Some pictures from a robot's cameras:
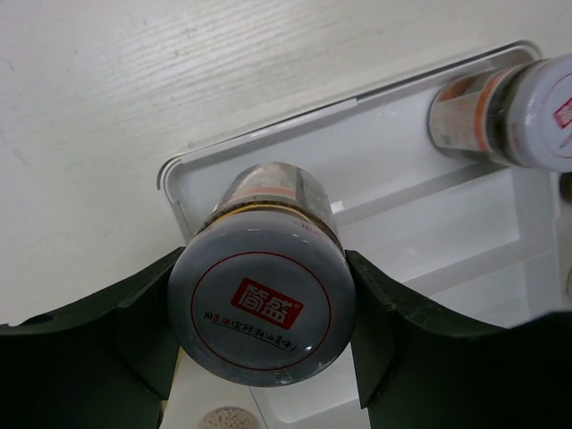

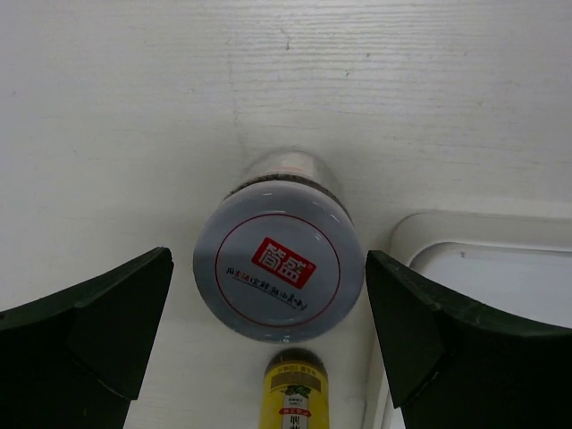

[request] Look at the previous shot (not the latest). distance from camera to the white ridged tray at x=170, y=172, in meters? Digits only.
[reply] 0.219
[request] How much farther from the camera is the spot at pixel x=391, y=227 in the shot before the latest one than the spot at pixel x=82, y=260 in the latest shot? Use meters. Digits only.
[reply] 0.052
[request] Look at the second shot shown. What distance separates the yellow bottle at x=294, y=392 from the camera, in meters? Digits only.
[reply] 0.208
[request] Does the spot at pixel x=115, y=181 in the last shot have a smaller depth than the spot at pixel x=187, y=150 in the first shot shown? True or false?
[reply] true
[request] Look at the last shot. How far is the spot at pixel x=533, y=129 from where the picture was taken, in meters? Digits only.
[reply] 0.190
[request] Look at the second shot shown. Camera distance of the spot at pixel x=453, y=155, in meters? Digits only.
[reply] 0.197
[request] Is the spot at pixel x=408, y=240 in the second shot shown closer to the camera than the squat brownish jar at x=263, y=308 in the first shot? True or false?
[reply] false
